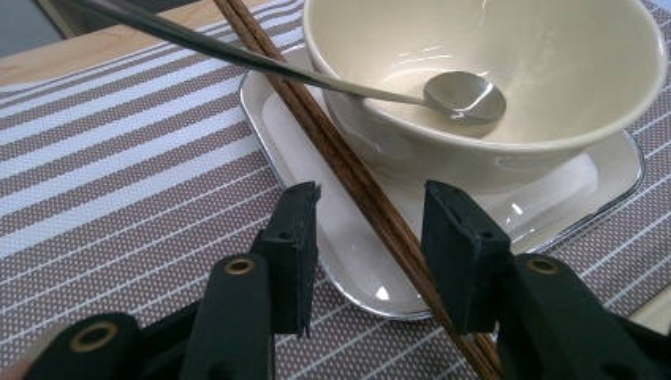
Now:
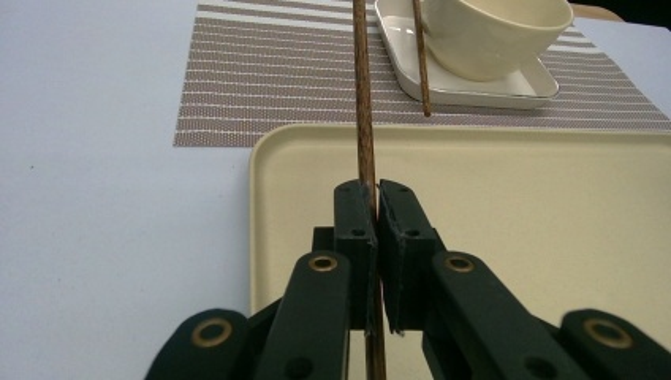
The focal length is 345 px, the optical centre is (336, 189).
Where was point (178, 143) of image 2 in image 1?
out of view
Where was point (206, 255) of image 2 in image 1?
out of view
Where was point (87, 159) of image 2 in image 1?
out of view
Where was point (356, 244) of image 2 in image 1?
on the gripper
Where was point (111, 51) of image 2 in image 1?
out of view
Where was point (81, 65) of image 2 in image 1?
out of view
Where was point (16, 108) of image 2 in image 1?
out of view
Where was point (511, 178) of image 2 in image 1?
out of view
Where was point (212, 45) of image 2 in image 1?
out of view
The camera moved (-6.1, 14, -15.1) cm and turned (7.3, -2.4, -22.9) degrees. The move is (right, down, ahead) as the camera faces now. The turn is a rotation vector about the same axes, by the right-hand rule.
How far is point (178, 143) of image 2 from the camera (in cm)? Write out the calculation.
Same point in image 1: out of view, so can't triangulate
Depth by eye ≈ 21.0 cm
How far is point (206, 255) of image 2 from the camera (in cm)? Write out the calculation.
Same point in image 1: out of view, so can't triangulate
Depth by eye ≈ 17.1 cm
